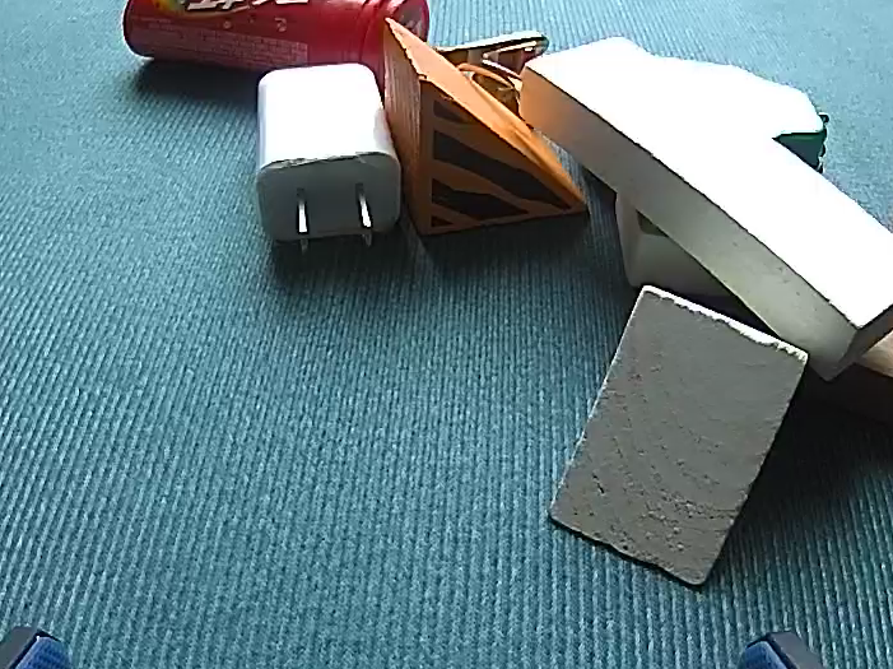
Query: Say which is nearer to the lens: the white charger plug at <324, 136> or the wooden block at <770, 228>.
Result: wooden block
